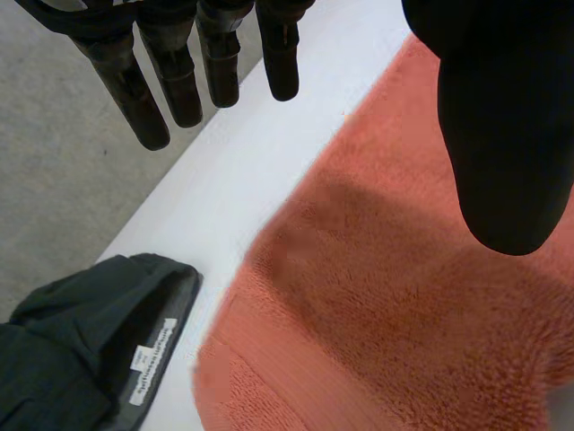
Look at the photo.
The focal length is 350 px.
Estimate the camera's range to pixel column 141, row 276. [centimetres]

Approx. 34.9 cm

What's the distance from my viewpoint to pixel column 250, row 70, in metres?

Approx. 0.672 m

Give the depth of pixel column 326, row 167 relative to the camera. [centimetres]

Approx. 30.3 cm

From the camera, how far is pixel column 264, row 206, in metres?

Approx. 0.334 m

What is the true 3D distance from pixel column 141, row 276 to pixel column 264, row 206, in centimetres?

Approx. 14.2 cm

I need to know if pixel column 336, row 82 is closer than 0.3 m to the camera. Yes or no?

No

